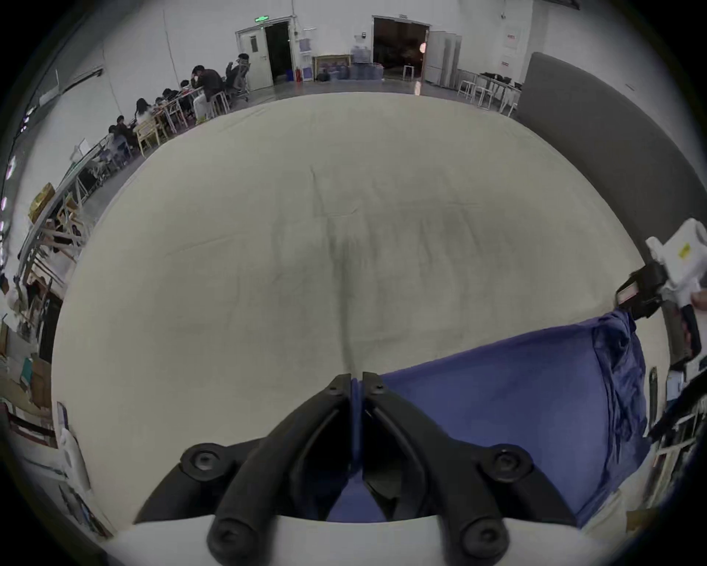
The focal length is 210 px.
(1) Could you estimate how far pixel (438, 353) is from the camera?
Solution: about 17.1 centimeters
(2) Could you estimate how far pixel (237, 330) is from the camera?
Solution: about 18.1 centimeters
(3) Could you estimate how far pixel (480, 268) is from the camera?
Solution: about 21.3 centimeters
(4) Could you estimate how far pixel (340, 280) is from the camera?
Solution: about 20.6 centimeters
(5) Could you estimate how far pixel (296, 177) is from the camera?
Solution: about 29.8 centimeters
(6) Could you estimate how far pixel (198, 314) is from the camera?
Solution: about 18.8 centimeters
